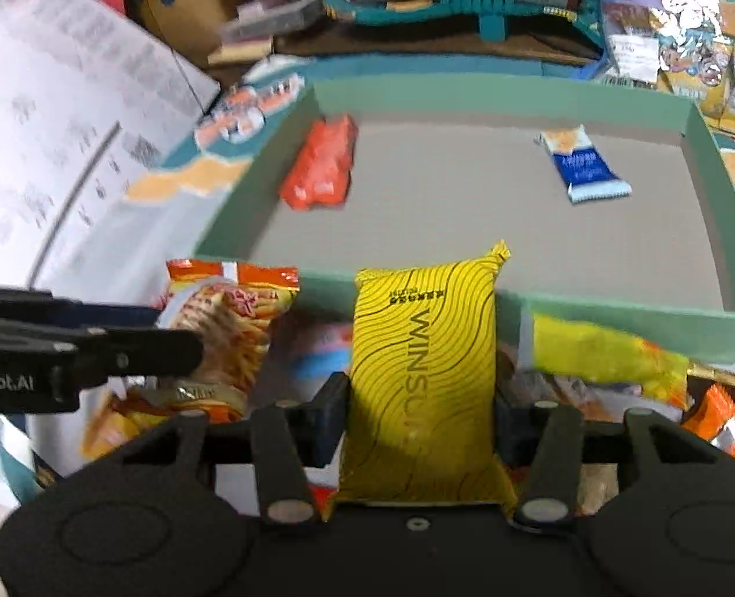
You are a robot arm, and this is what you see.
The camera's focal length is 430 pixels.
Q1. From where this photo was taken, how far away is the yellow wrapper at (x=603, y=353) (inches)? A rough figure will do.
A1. Depth: 7 inches.

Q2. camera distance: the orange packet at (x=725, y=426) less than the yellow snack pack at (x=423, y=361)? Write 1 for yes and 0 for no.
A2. 0

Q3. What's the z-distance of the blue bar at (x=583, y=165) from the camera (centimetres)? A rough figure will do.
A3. Depth: 30 centimetres.

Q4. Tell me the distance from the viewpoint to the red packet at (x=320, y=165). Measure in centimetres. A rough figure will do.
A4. I'd say 37 centimetres.

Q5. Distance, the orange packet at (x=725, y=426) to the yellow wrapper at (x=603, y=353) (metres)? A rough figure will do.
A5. Straight line: 0.08 metres.

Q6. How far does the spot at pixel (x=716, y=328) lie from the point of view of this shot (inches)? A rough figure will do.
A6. 7 inches, roughly.

